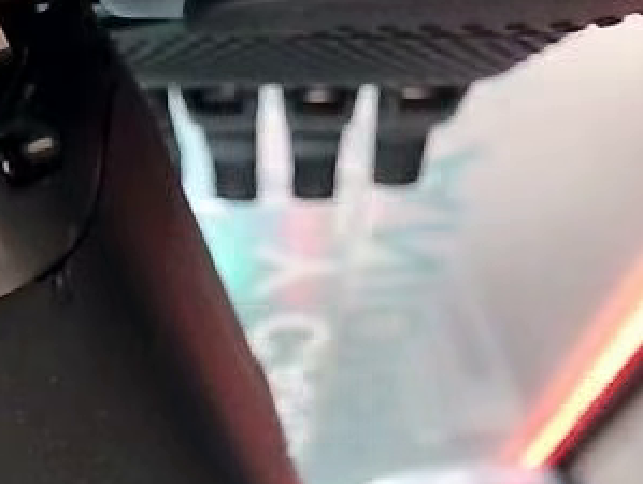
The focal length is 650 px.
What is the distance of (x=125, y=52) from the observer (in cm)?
8.4

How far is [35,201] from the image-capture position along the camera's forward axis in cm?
5.1

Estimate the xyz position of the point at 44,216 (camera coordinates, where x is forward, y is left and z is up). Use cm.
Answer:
(5.1, 2.3, 0.2)

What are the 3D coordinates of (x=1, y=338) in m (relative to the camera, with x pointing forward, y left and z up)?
(0.052, 0.027, -0.008)

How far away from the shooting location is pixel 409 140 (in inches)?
6.85

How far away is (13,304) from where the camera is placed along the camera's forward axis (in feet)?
0.17

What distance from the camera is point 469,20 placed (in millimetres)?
67

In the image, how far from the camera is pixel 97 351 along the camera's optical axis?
0.05 metres

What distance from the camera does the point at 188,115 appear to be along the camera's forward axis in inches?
5.51

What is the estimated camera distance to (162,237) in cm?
5.8

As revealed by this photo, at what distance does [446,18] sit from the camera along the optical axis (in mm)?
66

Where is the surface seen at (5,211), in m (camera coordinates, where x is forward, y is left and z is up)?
(0.050, 0.026, 0.003)
